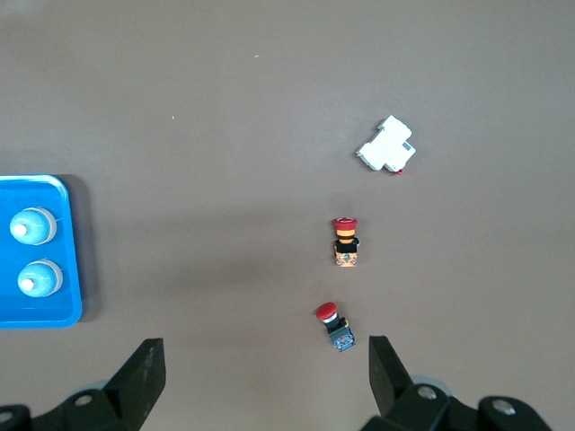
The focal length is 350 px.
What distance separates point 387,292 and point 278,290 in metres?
0.190

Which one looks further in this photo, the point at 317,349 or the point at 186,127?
the point at 317,349

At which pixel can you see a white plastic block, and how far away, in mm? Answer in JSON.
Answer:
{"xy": [386, 145], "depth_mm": 534}

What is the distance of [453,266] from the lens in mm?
591

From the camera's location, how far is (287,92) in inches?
21.92

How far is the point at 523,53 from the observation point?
0.538 metres

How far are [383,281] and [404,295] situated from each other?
4.6 cm

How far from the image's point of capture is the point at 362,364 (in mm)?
622

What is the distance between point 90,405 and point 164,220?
1.702 ft

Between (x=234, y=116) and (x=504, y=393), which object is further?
(x=504, y=393)

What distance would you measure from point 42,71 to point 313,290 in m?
0.577

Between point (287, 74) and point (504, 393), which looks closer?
point (287, 74)

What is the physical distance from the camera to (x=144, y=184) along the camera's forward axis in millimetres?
585

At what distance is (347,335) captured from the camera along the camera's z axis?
587 millimetres

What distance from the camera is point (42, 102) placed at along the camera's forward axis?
0.570 metres

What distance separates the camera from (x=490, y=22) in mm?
532

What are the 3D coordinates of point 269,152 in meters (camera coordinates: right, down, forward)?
(-0.034, -0.106, 0.572)

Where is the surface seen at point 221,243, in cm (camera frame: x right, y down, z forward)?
(-11.7, 4.6, 59.7)
